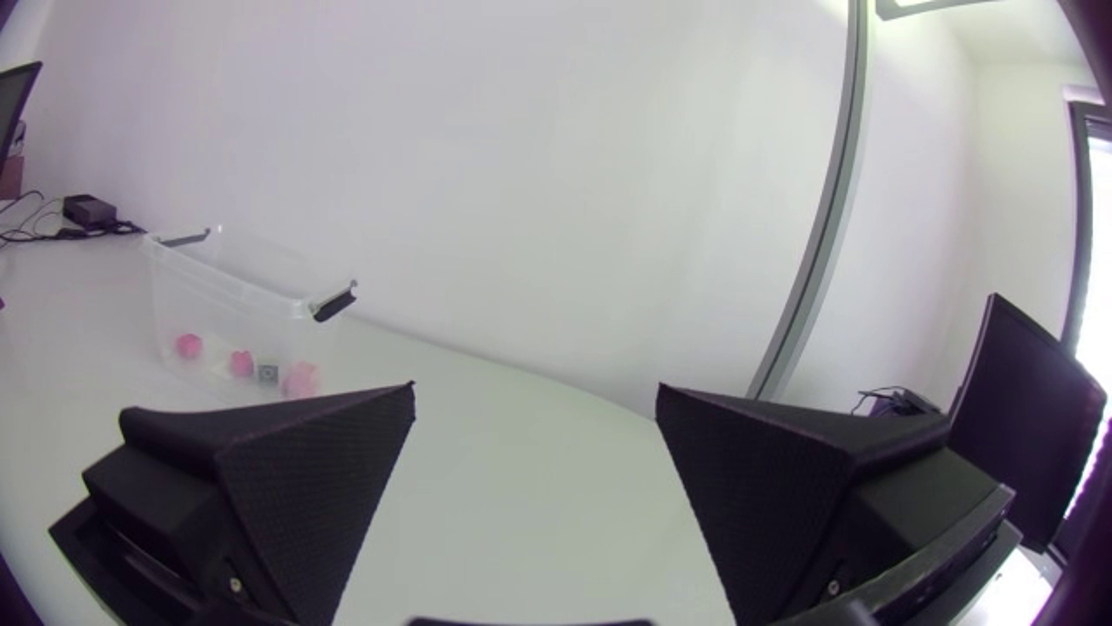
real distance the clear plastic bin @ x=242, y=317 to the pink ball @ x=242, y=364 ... 79 millimetres
